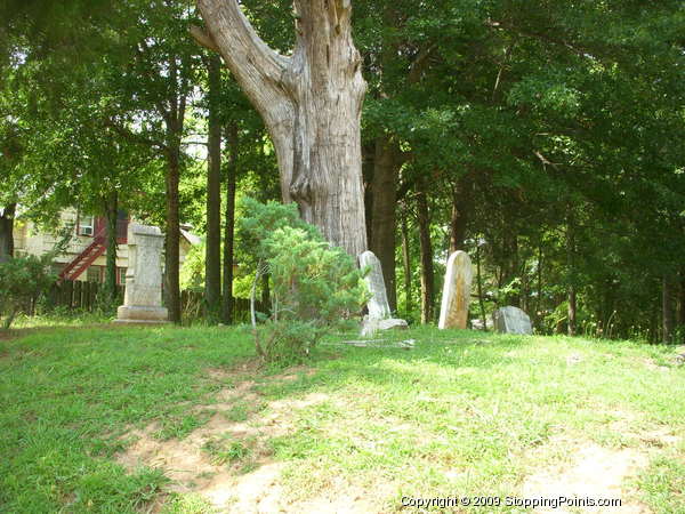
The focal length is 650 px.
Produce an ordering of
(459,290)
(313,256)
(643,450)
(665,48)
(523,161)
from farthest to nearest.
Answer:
(523,161)
(665,48)
(459,290)
(313,256)
(643,450)

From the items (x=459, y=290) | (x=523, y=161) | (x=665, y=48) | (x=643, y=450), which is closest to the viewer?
(x=643, y=450)

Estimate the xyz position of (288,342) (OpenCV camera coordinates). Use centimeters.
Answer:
(-55, 87, 670)

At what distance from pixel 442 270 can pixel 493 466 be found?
2701 centimetres

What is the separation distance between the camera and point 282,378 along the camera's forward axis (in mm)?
6117

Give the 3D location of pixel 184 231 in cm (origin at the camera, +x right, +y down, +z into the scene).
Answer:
(-985, -160, 4078)

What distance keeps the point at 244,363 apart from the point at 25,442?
7.32 ft

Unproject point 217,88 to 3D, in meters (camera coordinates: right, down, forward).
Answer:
(-3.19, -4.30, 16.72)

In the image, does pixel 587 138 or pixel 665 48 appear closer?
pixel 665 48

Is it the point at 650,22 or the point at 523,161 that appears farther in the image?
the point at 523,161

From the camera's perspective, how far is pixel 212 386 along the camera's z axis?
5984 millimetres

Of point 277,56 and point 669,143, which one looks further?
point 669,143

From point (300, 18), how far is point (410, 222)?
56.7 feet

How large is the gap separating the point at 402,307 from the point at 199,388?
79.4 ft

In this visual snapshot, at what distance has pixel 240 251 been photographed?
23.5ft

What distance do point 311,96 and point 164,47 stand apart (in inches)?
303

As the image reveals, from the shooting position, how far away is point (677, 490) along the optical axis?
3.89 m

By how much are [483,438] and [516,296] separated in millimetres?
21541

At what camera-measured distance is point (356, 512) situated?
12.7 ft

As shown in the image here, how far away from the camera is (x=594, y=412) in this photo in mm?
4902

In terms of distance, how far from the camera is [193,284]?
33844 millimetres

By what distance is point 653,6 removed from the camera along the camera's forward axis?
47.5ft

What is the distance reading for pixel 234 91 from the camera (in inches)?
631
